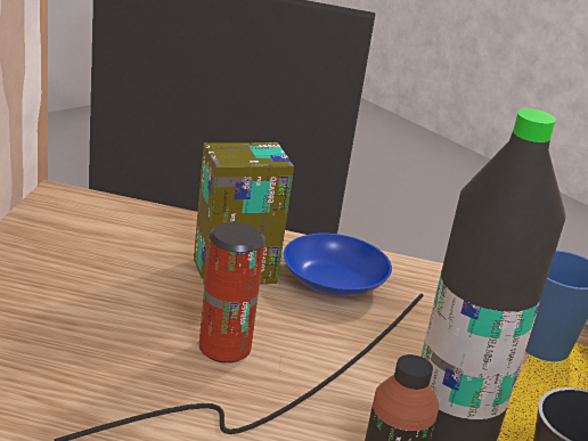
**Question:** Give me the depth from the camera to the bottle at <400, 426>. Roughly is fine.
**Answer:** The picture puts the bottle at <400, 426> at a depth of 762 mm.

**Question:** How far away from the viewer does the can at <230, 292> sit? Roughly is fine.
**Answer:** From where the picture was taken, the can at <230, 292> is about 881 mm away.

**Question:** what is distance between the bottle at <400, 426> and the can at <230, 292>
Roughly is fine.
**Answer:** Taking depth into account, the bottle at <400, 426> and the can at <230, 292> are 214 mm apart.

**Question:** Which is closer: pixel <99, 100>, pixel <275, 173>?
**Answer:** Of pixel <275, 173> and pixel <99, 100>, the one nearer the lens is pixel <275, 173>.

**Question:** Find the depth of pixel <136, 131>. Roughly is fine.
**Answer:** The picture puts pixel <136, 131> at a depth of 2835 mm.

